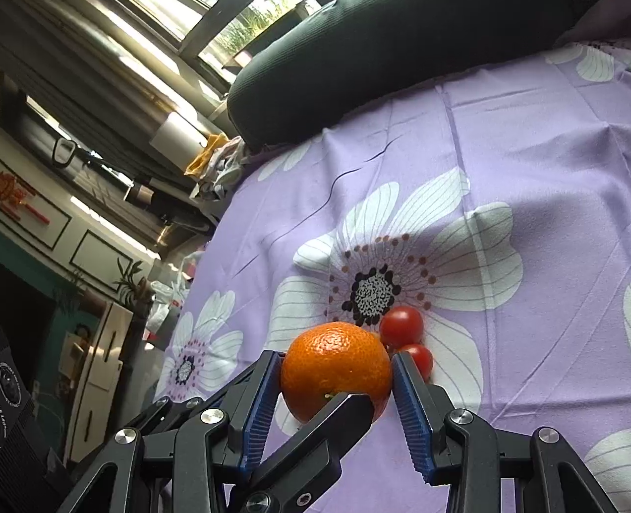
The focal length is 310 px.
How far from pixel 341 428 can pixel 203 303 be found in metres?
0.420

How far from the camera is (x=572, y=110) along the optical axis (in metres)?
0.197

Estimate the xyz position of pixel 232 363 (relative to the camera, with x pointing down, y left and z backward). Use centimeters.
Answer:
(12.1, 9.7, -32.8)

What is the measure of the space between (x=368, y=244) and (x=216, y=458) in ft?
0.684

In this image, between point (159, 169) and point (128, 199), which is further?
point (159, 169)

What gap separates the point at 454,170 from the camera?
245 millimetres

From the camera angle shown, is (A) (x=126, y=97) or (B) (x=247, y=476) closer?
(B) (x=247, y=476)

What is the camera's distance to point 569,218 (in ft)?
0.465

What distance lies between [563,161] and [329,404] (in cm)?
25.7

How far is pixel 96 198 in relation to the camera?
1.845m

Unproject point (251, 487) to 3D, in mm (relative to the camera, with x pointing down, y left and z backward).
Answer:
(59, 18, -62)

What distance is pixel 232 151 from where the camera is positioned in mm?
765

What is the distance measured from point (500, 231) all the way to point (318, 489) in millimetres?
183

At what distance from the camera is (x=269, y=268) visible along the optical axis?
14.70 inches

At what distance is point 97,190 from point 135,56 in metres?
1.334

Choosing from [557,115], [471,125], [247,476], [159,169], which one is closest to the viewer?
[247,476]

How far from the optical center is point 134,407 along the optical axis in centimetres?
143.9

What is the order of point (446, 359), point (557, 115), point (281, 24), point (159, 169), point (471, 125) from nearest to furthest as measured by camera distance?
point (446, 359)
point (557, 115)
point (471, 125)
point (281, 24)
point (159, 169)

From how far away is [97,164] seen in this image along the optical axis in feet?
6.053

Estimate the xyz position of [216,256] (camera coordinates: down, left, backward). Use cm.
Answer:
(-0.1, 17.3, -51.5)

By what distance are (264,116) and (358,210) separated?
1.413 feet

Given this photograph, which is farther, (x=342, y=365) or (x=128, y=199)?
(x=128, y=199)

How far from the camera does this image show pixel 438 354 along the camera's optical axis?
0.184 meters
